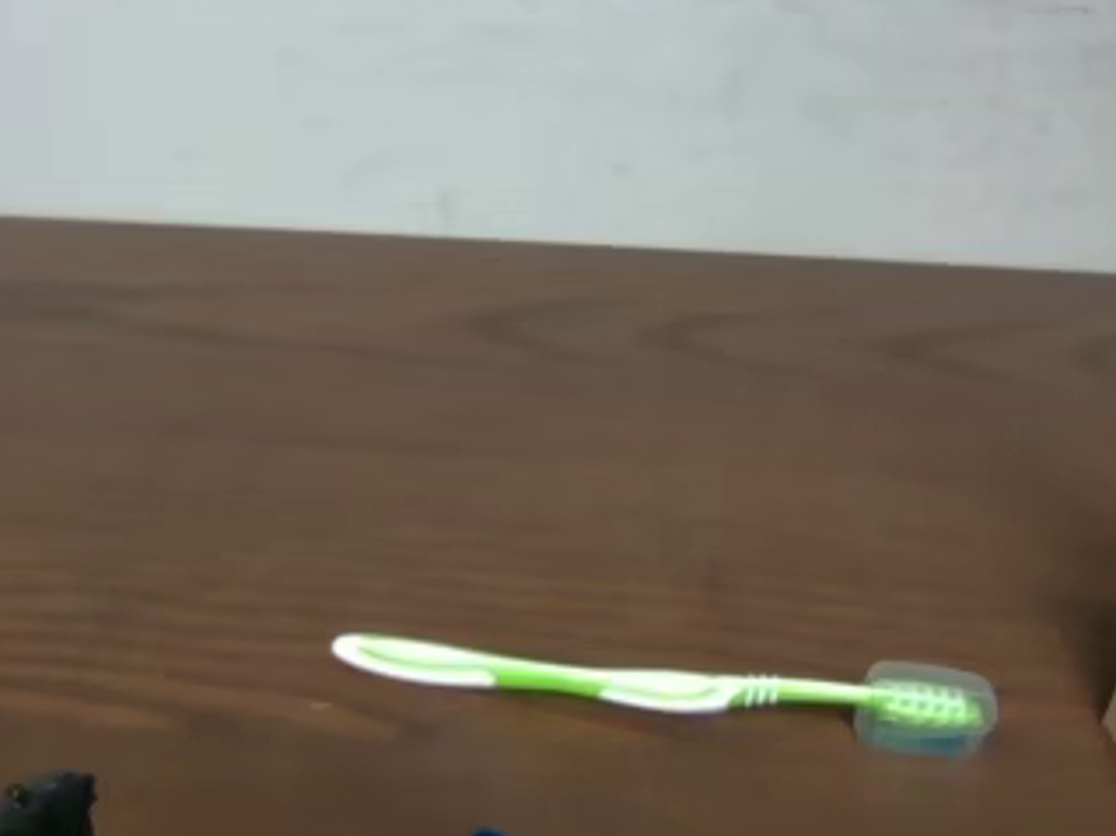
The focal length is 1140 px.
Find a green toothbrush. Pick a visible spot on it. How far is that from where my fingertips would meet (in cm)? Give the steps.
Where the fingertips would meet: at (609, 824), depth ≈ 9.5 cm
Green toothbrush: at (928, 711), depth ≈ 31.4 cm
Ahead = object depth - fingertip depth = 31.4 - 9.5 = 21.9 cm
Right of the fingertips ≈ 8.6 cm
Down from the fingertips ≈ 4.6 cm
Total distance = sqrt(ahead^2 + right^2 + down^2) = sqrt(21.9^2 + 8.6^2 + 4.6^2) = 24.0 cm
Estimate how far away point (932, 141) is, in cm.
59.0
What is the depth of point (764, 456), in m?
0.45
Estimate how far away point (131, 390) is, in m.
0.47
